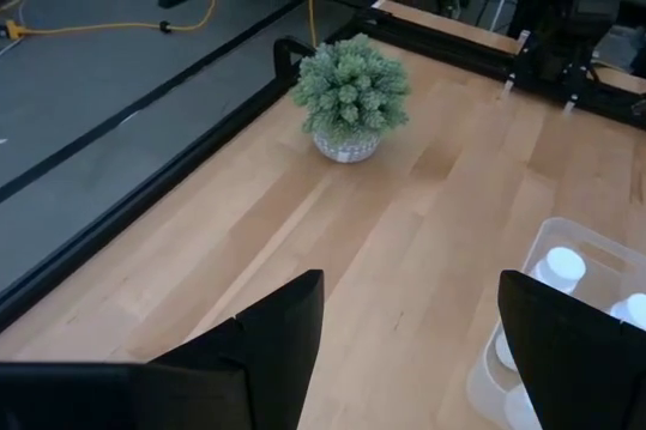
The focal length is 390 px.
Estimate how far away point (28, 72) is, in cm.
215.3
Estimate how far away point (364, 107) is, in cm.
45.4
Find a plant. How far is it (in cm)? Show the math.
Location: (351, 89)
Opposite edges: (296, 104), (405, 75)
Span in pixels = √((405 − 296)² + (104 − 75)²) = 113 px
Real span ≈ 14.1 cm
Distance = focal length × real span / span in pixels = 390 × 14.1 / 113 = 48.7 cm
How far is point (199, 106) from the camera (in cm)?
210.3
